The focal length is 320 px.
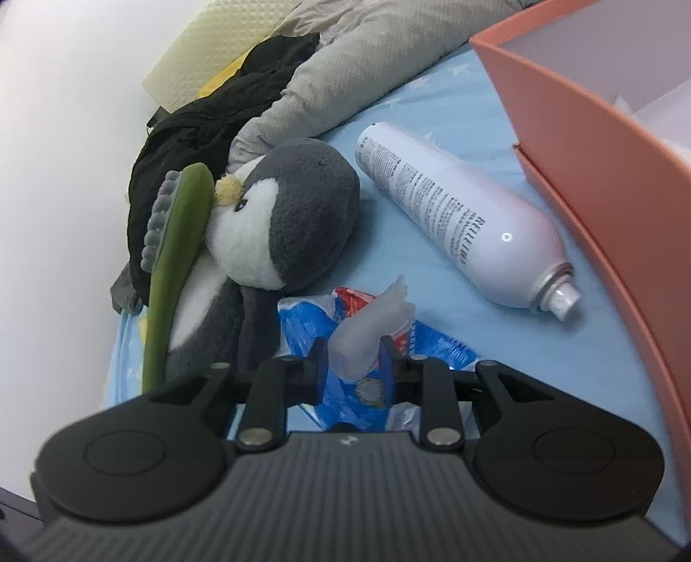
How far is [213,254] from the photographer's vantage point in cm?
26.2

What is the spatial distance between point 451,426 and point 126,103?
222.7 cm

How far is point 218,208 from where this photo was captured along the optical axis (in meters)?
0.26

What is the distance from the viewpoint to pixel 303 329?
0.735 feet

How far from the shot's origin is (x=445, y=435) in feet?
0.19

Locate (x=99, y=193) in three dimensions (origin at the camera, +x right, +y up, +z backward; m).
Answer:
(-1.391, 0.417, -1.343)

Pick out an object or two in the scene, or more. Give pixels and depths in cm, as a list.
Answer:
- orange box (605, 143): 7.7 cm

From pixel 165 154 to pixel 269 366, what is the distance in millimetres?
499

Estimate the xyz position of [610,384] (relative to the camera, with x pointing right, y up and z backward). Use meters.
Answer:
(0.132, -0.059, -0.116)

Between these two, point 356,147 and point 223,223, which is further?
point 356,147

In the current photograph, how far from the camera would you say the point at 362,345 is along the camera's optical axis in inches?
5.66

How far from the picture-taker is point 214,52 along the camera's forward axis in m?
1.30

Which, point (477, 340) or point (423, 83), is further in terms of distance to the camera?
point (423, 83)

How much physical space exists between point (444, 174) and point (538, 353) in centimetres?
12.2

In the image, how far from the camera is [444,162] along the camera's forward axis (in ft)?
0.66

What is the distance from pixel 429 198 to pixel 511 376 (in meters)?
0.14

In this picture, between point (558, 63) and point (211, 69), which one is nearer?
point (558, 63)

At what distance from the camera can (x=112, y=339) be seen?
115.5 cm
